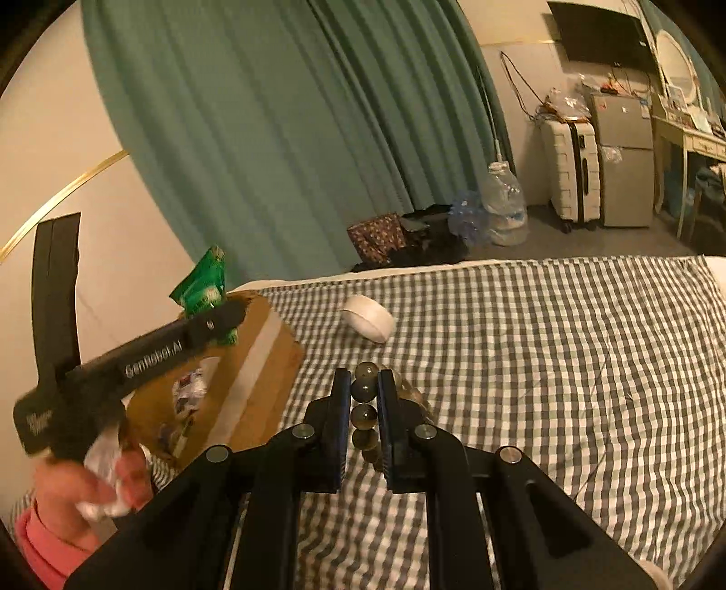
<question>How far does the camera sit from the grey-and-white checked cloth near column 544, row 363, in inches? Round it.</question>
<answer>11 inches</answer>
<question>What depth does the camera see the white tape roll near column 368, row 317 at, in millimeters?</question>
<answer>375 millimeters</answer>
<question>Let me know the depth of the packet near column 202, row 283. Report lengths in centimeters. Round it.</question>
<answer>20 centimeters</answer>
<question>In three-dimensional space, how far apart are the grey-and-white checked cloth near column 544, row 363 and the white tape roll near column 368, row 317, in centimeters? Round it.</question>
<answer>24 centimeters</answer>
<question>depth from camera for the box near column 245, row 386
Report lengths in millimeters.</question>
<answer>311 millimeters</answer>
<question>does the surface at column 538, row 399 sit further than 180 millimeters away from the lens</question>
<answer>yes</answer>
